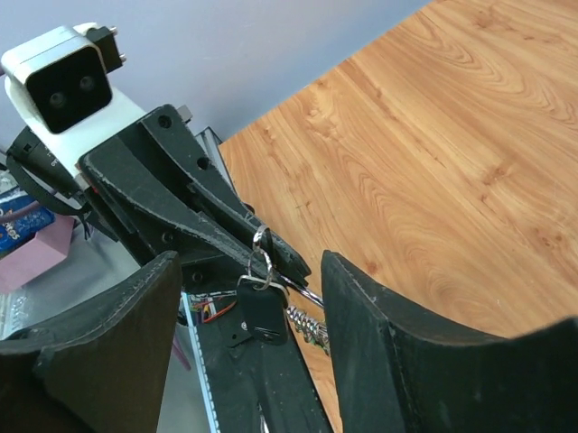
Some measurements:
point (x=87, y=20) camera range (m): 0.516
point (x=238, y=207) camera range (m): 0.195
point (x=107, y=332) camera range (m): 0.074
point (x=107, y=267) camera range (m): 0.638
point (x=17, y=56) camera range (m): 0.170
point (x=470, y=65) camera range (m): 0.539
